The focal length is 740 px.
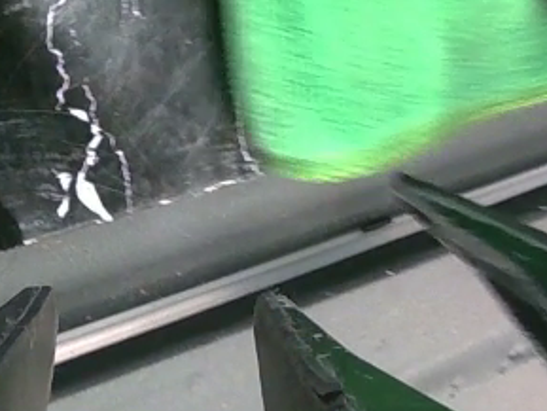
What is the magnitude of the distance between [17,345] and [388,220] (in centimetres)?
12.5

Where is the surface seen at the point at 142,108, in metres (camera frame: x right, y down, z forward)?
(-0.026, -0.019, 0.147)

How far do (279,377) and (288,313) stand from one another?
0.037 ft

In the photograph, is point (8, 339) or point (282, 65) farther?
point (282, 65)

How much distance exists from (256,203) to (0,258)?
0.062 m

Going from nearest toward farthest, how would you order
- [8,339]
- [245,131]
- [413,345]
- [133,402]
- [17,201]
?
[8,339]
[17,201]
[245,131]
[133,402]
[413,345]

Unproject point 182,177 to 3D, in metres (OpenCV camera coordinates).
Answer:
(-0.020, -0.006, 0.160)

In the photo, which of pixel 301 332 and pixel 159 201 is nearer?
pixel 301 332

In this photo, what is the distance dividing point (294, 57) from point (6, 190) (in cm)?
6.3

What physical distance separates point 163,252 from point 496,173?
111 millimetres

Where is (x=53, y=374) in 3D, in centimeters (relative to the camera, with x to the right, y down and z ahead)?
(-5.1, 3.9, 16.7)

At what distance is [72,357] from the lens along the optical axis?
16.8 centimetres

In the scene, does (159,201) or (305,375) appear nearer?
(305,375)

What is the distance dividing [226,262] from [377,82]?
0.055 meters

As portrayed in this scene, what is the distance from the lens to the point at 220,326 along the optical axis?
0.189 meters

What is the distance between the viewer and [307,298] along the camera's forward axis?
20.3 centimetres

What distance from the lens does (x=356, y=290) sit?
211 millimetres

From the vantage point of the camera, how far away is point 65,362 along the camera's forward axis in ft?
0.550

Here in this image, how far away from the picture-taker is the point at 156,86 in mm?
146

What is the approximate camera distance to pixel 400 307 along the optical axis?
225 millimetres

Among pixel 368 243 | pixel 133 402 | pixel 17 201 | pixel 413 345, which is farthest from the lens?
pixel 413 345

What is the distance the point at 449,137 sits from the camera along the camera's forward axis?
208 millimetres

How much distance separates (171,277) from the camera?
17.4 cm
